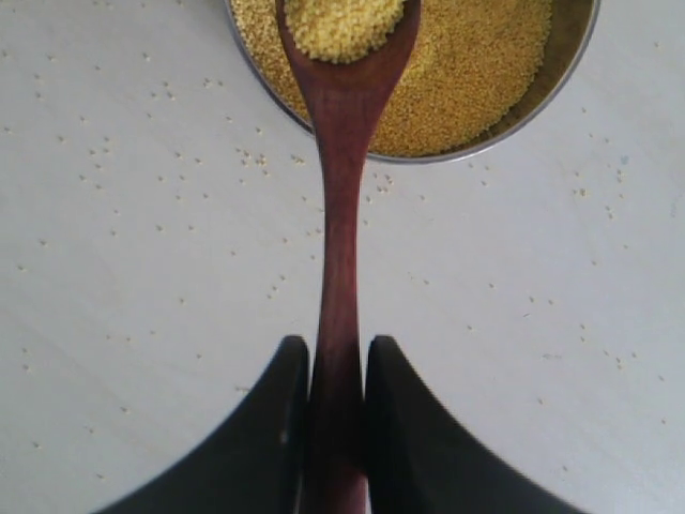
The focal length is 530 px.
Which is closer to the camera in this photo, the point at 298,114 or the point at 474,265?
the point at 298,114

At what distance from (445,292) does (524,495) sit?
204 millimetres

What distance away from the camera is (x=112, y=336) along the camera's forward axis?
247 mm

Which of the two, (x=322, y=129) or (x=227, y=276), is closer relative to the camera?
(x=322, y=129)

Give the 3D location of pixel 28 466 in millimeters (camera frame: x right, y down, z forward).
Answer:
(-145, 107, 247)

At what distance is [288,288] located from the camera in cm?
25.5

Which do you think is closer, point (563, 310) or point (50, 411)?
point (50, 411)

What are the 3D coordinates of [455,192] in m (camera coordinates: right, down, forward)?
(0.057, -0.021, 0.261)

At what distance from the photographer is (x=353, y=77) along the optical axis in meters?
0.13

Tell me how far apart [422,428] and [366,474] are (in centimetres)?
2.8

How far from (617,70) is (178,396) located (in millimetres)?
268

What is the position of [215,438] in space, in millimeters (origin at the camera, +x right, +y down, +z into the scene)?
(-18, 29, 76)

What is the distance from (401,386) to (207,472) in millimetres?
38

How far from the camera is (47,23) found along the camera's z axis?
23.1 centimetres

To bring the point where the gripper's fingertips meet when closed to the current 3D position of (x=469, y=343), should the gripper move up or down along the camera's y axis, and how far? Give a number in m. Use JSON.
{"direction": "down", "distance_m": 0.023}

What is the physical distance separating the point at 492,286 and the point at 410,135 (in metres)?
0.10

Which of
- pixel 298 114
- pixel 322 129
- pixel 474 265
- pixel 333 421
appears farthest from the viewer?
pixel 474 265

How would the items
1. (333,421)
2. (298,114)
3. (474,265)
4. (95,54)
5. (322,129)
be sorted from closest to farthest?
(333,421) < (322,129) < (298,114) < (95,54) < (474,265)

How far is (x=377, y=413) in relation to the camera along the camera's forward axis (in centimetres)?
9.3

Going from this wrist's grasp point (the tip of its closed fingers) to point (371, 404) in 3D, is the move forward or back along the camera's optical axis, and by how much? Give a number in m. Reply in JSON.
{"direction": "back", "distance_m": 0.022}

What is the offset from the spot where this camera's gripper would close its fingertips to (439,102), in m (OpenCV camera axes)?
(0.039, -0.084, 0.087)

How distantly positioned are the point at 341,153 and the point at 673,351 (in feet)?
0.84

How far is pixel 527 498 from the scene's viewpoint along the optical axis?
63 millimetres

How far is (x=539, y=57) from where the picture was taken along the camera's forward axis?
215 mm

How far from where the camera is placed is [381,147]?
0.665 feet

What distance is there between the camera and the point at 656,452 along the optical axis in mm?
289

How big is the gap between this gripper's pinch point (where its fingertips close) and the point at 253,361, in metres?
0.14
